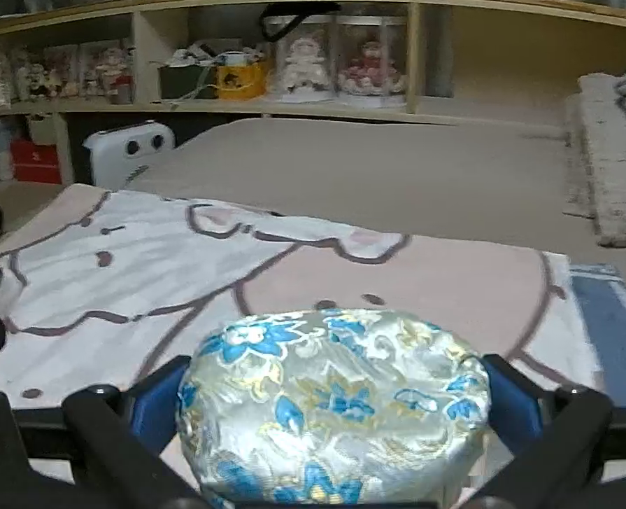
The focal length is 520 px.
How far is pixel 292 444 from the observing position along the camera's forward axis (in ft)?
0.32

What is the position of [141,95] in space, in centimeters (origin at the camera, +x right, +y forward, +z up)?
(-45.9, 128.6, 41.6)

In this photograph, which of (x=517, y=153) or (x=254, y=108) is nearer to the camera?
(x=517, y=153)

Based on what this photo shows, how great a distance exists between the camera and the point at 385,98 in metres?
1.18

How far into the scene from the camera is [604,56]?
110.6cm

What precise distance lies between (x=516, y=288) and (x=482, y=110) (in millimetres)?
761

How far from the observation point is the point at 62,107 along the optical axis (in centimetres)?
138.4

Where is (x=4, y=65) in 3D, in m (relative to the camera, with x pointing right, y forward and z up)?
(-1.045, 1.441, 0.616)

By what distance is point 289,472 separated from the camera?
0.09 meters

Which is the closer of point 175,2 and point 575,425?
point 575,425

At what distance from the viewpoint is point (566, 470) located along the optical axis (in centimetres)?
6.3

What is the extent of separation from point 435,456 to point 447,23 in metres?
1.33

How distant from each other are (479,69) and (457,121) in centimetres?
26.5

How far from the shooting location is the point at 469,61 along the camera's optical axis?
49.02 inches

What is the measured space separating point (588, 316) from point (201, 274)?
1.383 ft

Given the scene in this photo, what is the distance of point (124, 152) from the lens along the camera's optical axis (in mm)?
1167

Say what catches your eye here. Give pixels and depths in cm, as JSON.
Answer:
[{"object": "flowery pouch", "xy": [333, 413], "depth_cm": 10.3}]

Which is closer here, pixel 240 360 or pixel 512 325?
pixel 240 360
